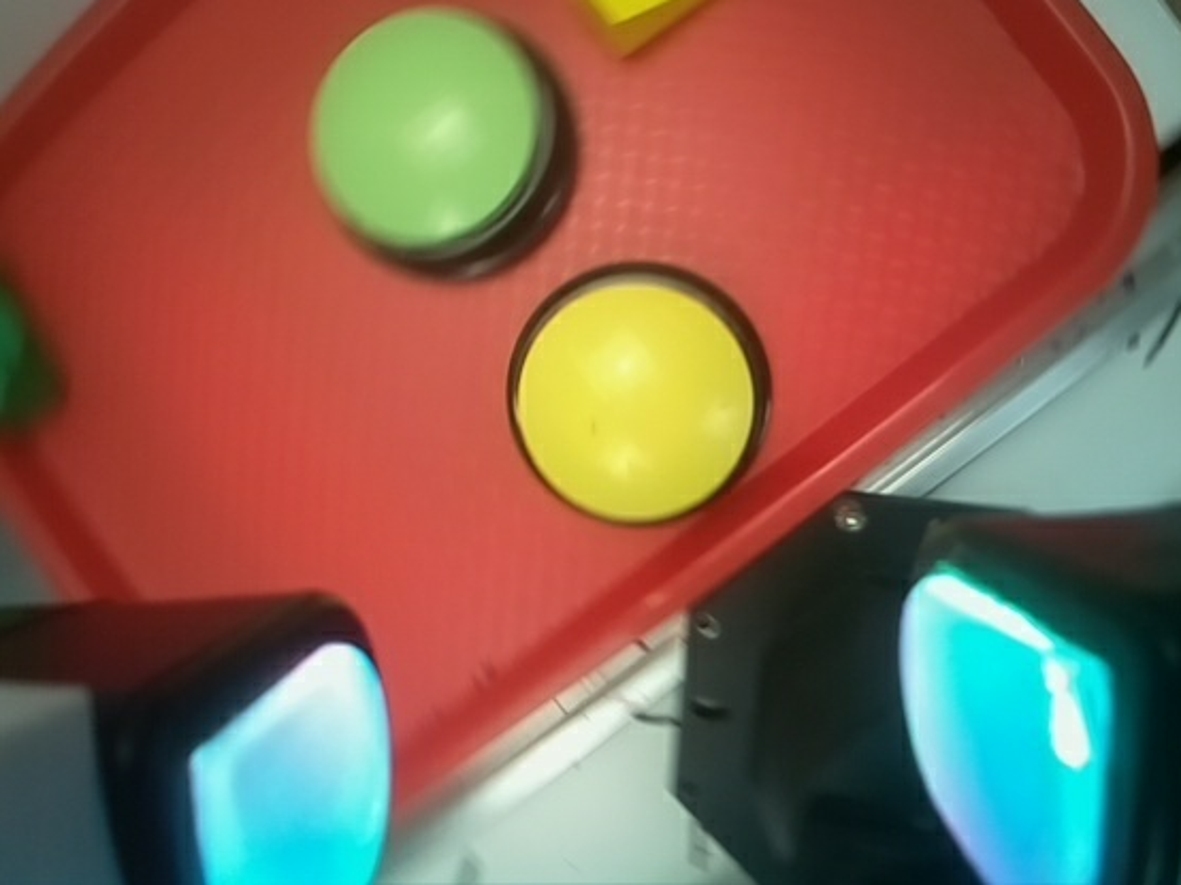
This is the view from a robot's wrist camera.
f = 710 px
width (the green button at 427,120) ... 8 centimetres.
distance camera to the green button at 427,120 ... 21 centimetres.
